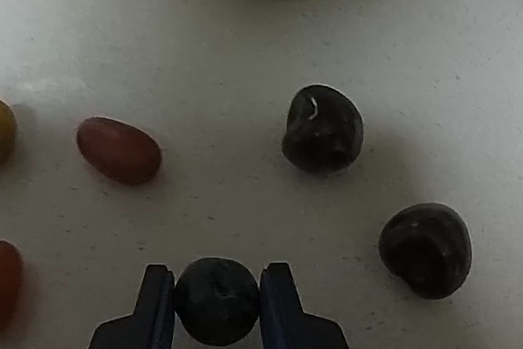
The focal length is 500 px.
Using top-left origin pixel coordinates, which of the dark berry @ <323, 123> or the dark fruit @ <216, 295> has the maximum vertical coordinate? the dark fruit
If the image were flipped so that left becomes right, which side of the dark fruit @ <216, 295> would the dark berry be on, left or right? left
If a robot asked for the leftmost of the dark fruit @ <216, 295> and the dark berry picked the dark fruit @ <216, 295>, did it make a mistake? no
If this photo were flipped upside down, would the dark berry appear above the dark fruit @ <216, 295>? no
